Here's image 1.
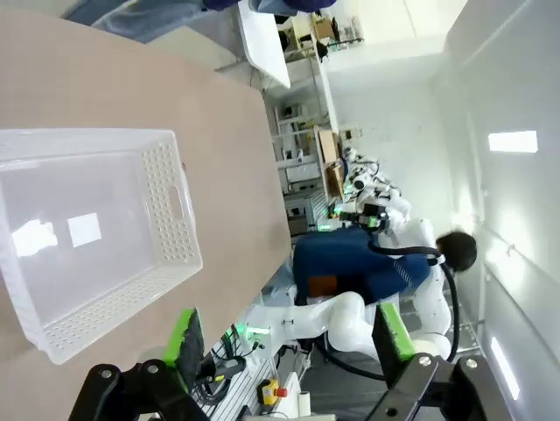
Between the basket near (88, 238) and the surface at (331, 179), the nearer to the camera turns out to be the basket near (88, 238).
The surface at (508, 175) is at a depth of 8ft.
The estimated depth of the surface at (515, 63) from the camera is 6ft.
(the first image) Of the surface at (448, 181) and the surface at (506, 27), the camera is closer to the surface at (506, 27).
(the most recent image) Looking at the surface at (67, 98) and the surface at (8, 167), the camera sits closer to the surface at (8, 167).
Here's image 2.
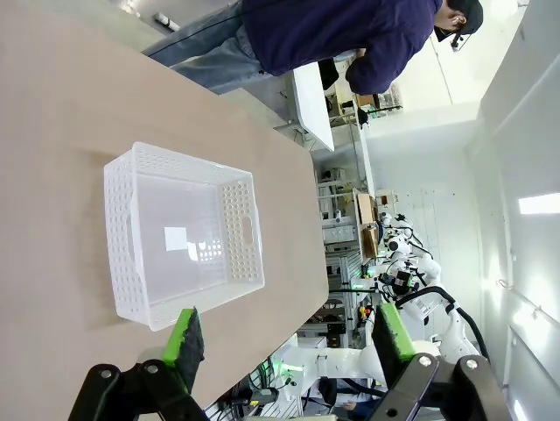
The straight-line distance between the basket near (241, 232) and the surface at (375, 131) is 12ft.
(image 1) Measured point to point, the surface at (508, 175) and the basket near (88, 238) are 11ft apart.
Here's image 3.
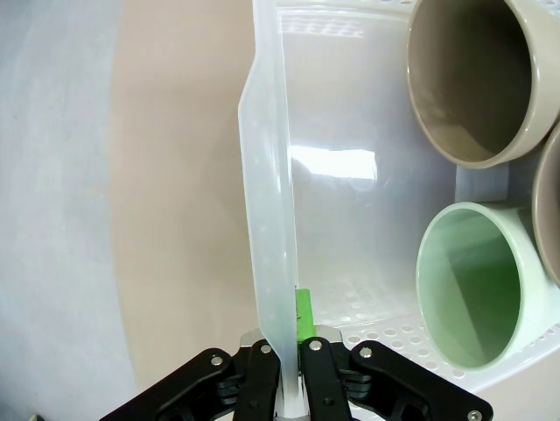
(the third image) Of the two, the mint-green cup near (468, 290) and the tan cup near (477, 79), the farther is the mint-green cup.
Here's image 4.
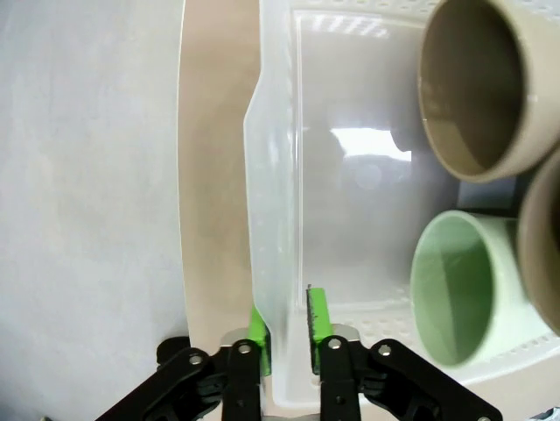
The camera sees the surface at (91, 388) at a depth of 5ft.
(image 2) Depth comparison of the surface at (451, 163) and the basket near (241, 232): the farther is the surface at (451, 163).
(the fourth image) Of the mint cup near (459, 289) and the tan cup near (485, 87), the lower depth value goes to the tan cup.
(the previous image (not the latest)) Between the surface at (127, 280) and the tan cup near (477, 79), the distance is 1ft.
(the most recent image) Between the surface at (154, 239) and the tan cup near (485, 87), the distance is 4ft.
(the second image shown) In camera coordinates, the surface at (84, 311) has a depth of 1ft.
